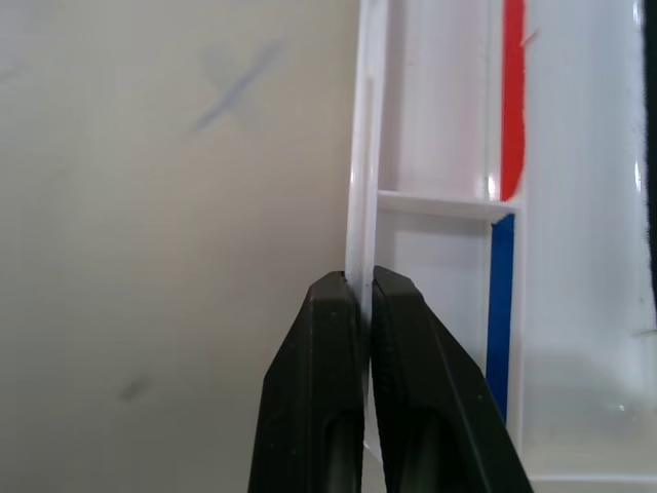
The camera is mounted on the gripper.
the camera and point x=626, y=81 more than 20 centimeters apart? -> No.
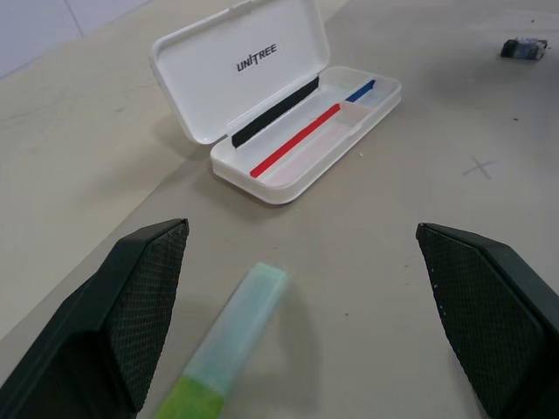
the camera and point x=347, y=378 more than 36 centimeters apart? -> No.
